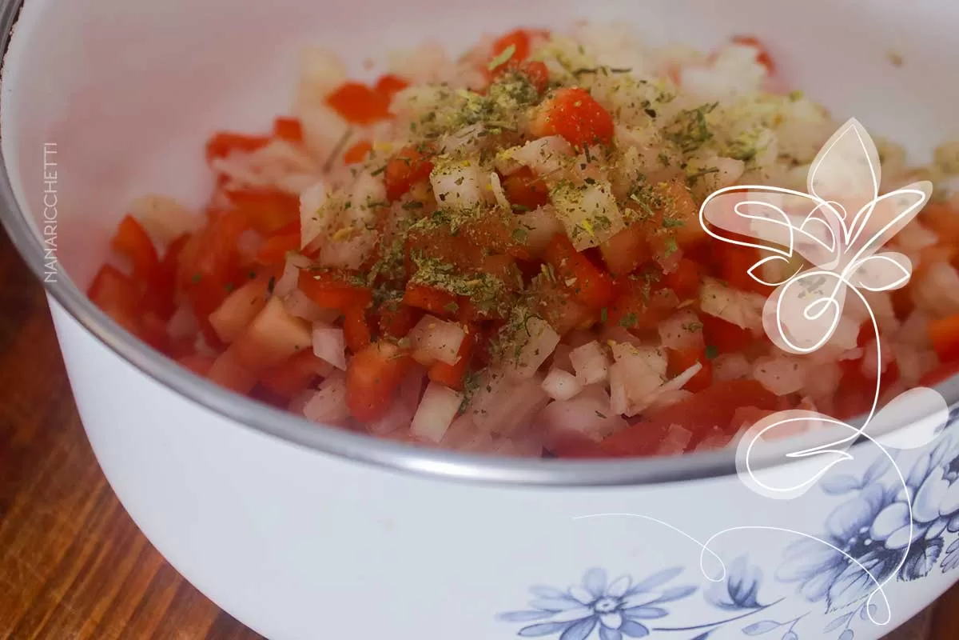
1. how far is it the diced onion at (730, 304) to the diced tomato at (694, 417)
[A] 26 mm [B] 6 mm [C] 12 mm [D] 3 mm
A
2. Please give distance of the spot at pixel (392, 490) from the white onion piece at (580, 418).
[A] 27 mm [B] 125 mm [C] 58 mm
C
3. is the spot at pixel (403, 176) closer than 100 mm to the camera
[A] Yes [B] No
B
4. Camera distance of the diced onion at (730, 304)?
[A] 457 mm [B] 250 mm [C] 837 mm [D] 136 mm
B
